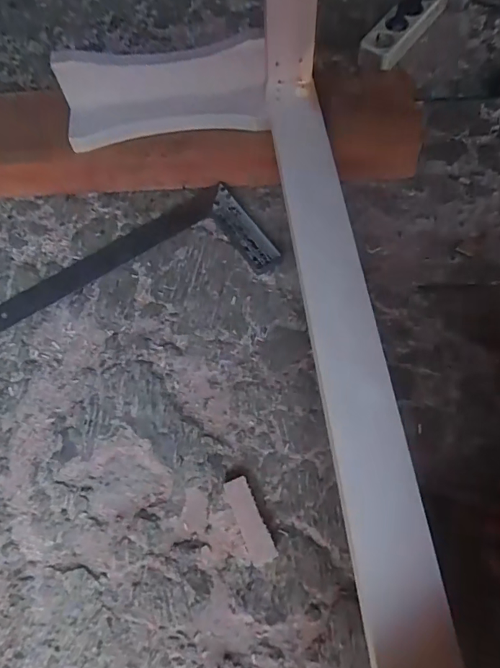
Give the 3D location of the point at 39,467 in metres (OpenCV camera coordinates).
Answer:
(-0.233, 0.147, 0.516)

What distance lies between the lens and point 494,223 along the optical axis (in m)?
0.627

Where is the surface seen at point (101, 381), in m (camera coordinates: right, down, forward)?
(-0.177, 0.056, 0.555)

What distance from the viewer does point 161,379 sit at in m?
0.554

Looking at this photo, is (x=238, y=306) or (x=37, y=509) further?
(x=238, y=306)

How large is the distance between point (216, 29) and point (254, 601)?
914 millimetres

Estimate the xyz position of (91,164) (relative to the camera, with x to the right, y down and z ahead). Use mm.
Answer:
(-214, -228, 627)

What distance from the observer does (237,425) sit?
0.529 meters

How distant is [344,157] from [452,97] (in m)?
0.269

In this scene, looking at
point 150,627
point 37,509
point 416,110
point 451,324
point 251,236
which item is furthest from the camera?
point 416,110

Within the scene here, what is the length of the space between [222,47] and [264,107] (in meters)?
0.087

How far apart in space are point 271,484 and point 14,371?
0.336m

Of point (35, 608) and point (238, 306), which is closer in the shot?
point (35, 608)

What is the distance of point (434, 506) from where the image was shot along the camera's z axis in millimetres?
474

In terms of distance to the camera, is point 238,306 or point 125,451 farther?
point 238,306

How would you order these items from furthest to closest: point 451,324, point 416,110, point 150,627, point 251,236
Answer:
1. point 416,110
2. point 251,236
3. point 451,324
4. point 150,627

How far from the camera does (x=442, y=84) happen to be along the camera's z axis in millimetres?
758

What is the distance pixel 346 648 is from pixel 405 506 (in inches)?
6.23

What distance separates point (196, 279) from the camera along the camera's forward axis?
607mm

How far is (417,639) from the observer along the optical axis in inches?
13.77

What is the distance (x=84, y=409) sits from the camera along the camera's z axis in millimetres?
539

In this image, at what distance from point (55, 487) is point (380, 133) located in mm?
608

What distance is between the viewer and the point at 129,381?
1.806ft
